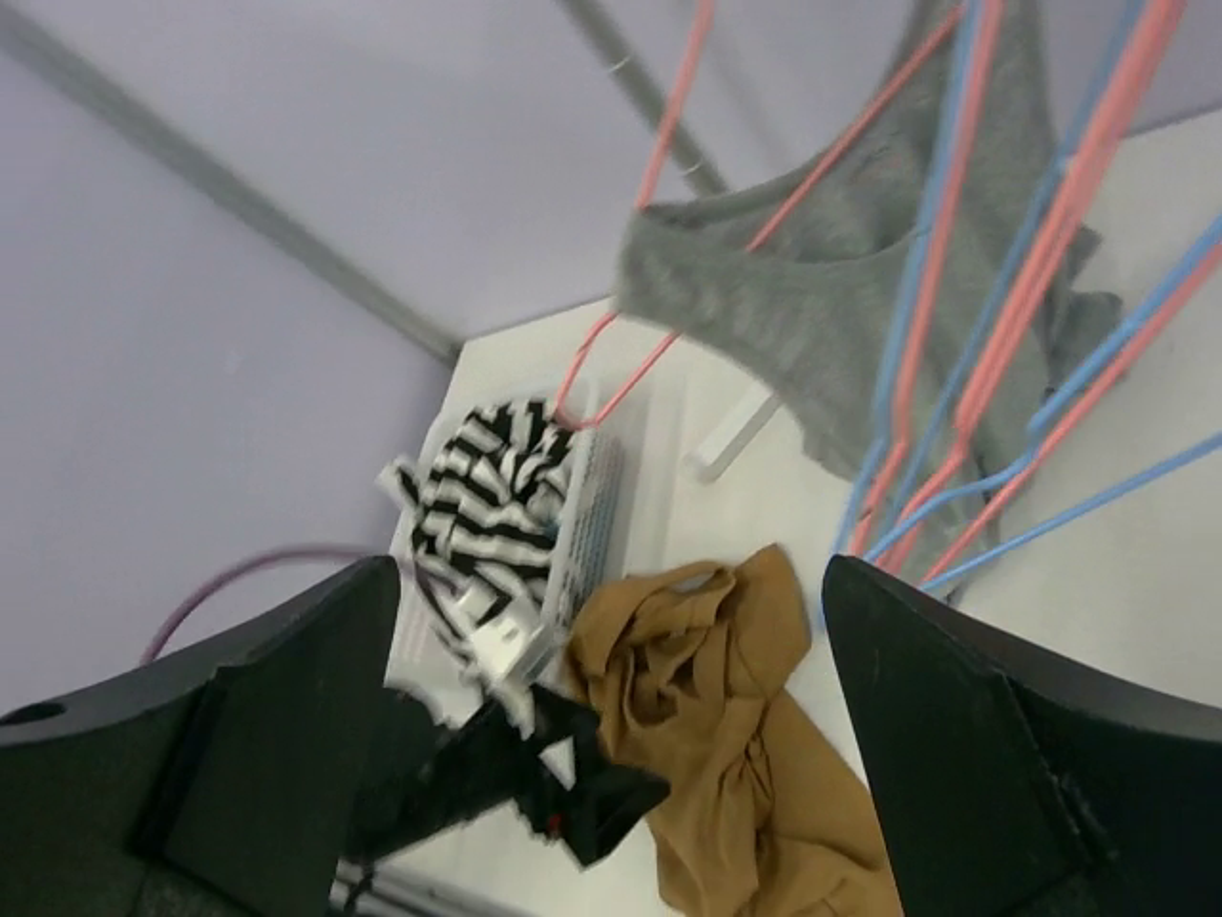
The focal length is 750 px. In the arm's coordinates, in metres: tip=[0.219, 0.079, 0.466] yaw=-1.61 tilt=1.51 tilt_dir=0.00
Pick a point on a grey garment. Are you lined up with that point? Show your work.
Grey garment: at (799, 310)
Going straight down, the gripper lands at: (1046, 857)
Error right in the picture: about -0.002 m
Error up in the picture: about 0.240 m
Picture right, in the arm's axes = (cos(yaw), sin(yaw)) = (cos(-1.61), sin(-1.61)) = (-0.039, -0.999)
Picture up, in the arm's axes = (-sin(yaw), cos(yaw)) = (0.999, -0.039)
Move = error right * picture right + error up * picture up = -0.002 * (-0.039, -0.999) + 0.240 * (0.999, -0.039) = (0.240, -0.007) m
Goal = tip + move = (0.219, 0.079) + (0.240, -0.007) = (0.459, 0.072) m
Distance to move = sqrt(0.240^2 + (-0.007)^2) = 0.240 m
Lined up (within 0.02 m)? 0.240 >= 0.02, so no
